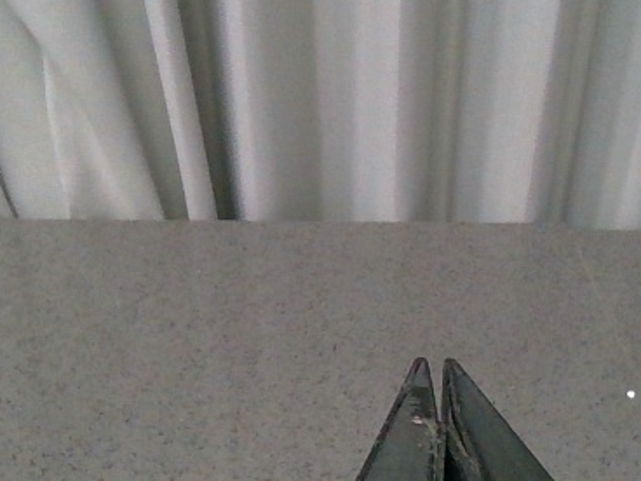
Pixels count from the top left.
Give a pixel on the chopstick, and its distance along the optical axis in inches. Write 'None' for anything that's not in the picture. None
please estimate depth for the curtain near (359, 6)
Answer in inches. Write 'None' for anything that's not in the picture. 24.1 in
